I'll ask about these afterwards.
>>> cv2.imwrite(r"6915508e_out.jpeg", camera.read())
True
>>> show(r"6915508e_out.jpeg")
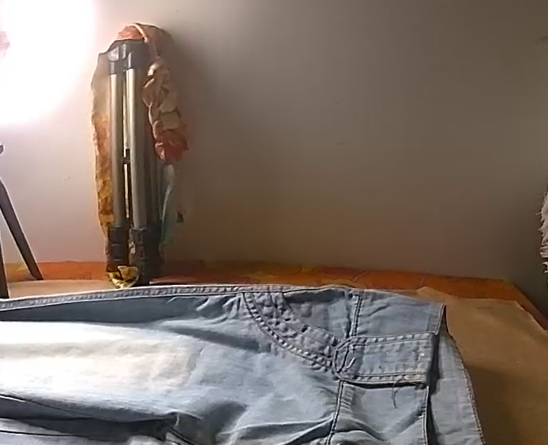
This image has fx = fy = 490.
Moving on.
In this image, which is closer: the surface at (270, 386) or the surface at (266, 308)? surface at (270, 386)
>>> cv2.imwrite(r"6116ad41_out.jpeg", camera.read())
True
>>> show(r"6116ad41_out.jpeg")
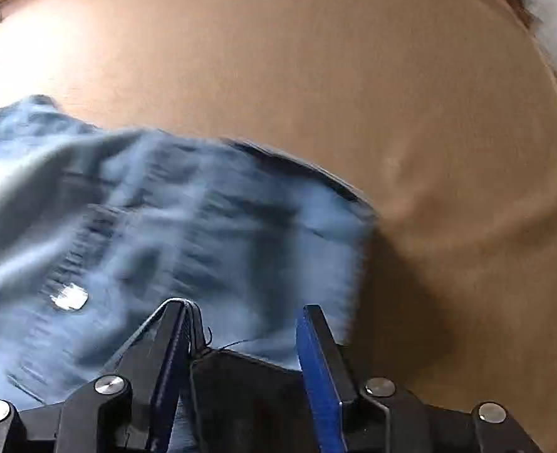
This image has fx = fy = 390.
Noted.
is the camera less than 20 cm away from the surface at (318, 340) Yes.
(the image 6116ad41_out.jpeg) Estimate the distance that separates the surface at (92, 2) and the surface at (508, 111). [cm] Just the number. 45.4
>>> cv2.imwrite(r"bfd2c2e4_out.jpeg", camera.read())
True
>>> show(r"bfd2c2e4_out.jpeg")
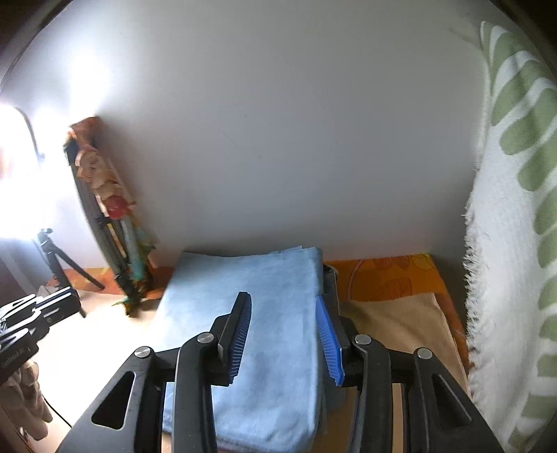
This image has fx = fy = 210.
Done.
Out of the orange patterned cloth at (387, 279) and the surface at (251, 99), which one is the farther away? orange patterned cloth at (387, 279)
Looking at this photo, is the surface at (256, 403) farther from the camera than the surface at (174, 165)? No.
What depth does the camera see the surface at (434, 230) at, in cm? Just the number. 29.0
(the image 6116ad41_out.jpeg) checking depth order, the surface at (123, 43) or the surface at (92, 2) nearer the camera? surface at (123, 43)
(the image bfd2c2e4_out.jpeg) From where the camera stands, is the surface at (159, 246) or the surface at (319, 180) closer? surface at (319, 180)
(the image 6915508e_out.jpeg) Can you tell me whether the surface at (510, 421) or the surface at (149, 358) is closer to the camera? surface at (510, 421)
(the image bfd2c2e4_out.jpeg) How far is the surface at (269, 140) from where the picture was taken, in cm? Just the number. 22.6
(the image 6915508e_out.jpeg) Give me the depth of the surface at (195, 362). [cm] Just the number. 39.4
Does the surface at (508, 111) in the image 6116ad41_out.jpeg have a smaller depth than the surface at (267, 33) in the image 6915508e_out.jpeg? Yes.
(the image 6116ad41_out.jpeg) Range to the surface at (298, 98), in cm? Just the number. 26.8
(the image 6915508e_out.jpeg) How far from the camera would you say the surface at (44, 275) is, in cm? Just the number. 66.4
